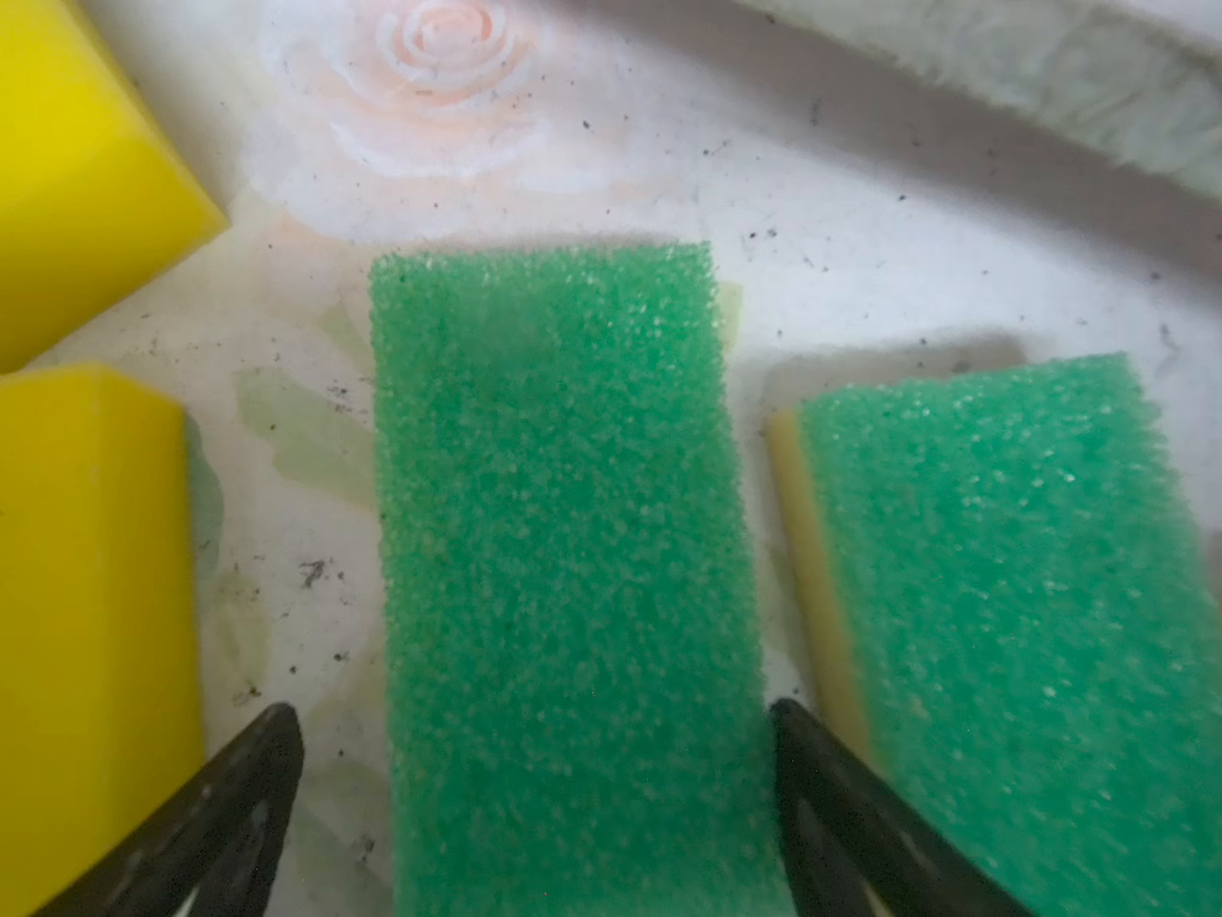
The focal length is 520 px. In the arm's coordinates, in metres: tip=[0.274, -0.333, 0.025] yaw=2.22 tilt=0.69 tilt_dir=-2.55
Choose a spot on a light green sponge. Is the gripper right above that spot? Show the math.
Light green sponge: at (566, 571)
Going straight down, the gripper lands at: (529, 740)
Error right in the picture ≈ 0.006 m
Error up in the picture ≈ 0.028 m
Picture right, in the arm's axes = (cos(yaw), sin(yaw)) = (cos(2.22), sin(2.22)) = (-0.605, 0.797)
Picture up, in the arm's axes = (-sin(yaw), cos(yaw)) = (-0.797, -0.605)
Move = error right × picture right + error up × picture up = 0.006 × (-0.605, 0.797) + 0.028 × (-0.797, -0.605) = (-0.026, -0.012) m
Goal = tip + move = (0.274, -0.333) + (-0.026, -0.012) = (0.248, -0.345) m
Distance to move = √((-0.026)² + (-0.012)²) = 0.029 m
Lined up (within 0.02 m)? 0.029 ≥ 0.02, so no
